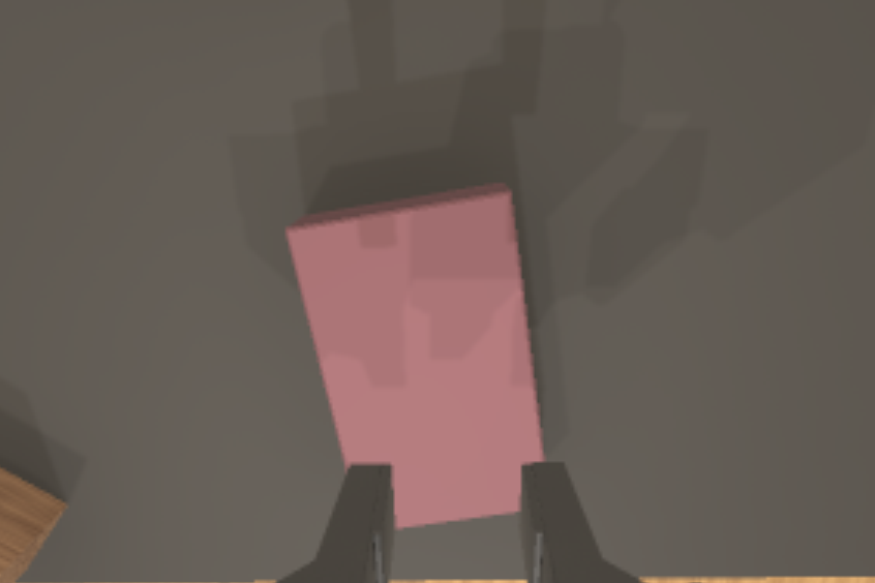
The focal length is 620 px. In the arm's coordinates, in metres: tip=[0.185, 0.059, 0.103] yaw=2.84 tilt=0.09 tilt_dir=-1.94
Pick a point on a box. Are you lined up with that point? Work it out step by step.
Box: pixel (426, 345)
Going straight down, the gripper lands at: (454, 408)
Offset right in the picture: about -0.008 m
Offset up in the picture: about 0.019 m
Picture right, in the arm's axes = (cos(yaw), sin(yaw)) = (cos(2.84), sin(2.84)) = (-0.955, 0.297)
Picture up, in the arm's axes = (-sin(yaw), cos(yaw)) = (-0.297, -0.955)
Move = offset right * picture right + offset up * picture up = -0.008 * (-0.955, 0.297) + 0.019 * (-0.297, -0.955) = (0.002, -0.021) m
Goal = tip + move = (0.185, 0.059) + (0.002, -0.021) = (0.187, 0.038) m
Length of the move = sqrt(0.002^2 + (-0.021)^2) = 0.021 m
Lined up (within 0.02 m)? 0.021 >= 0.02, so no
